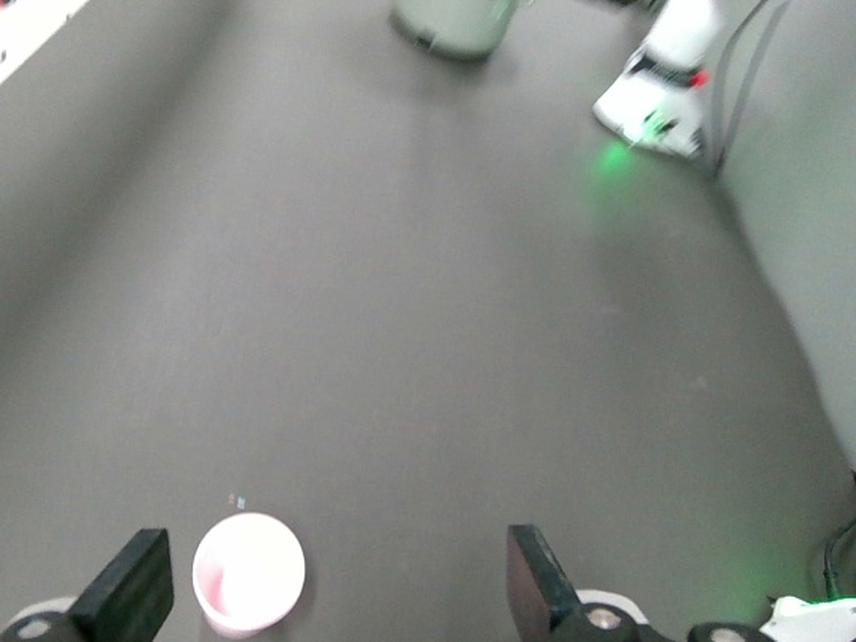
Looking at the picture, what's the actual width of the cup @ (247,564) (centimeters)? No need to be exact. Tell me briefly.
8 centimeters wide.

How far away from the viewer does the cup @ (247,564) sit (centimeters)? No need to be exact. Tell me briefly.
Roughly 43 centimeters from the viewpoint.

